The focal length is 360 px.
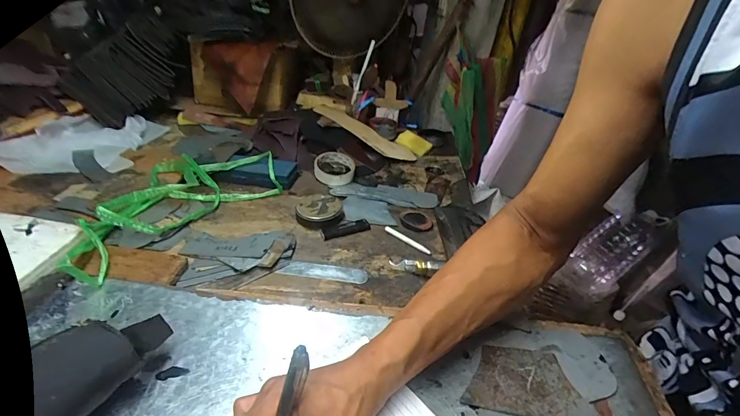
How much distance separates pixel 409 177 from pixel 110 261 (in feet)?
1.833

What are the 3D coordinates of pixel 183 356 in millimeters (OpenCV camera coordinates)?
(-186, 149, 357)

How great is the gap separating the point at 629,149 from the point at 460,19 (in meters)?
0.786

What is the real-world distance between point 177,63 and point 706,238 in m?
1.006

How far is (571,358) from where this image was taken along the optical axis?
35.5cm

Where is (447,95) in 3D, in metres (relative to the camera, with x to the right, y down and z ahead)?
(0.206, -0.297, 0.945)

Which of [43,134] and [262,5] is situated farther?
[262,5]

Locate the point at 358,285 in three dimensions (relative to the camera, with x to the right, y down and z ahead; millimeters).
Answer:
(-16, 104, 480)

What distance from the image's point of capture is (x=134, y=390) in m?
0.326

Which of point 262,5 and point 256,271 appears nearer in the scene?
point 256,271

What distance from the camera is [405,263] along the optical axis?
1.648ft

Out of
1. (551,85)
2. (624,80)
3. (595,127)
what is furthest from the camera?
(551,85)

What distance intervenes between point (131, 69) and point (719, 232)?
1.015 metres

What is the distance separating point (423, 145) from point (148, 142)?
2.143 ft

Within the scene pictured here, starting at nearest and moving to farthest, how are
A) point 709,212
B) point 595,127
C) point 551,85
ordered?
point 709,212 → point 595,127 → point 551,85

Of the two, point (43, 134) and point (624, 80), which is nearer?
point (624, 80)

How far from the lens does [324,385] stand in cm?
26.3

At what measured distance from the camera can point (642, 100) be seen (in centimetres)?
23.8

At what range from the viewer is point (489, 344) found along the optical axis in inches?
14.59

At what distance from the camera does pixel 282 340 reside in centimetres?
37.6

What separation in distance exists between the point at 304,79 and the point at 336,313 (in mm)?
848

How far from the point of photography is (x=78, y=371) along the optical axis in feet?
0.958

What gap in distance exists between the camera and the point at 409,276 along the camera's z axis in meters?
0.497
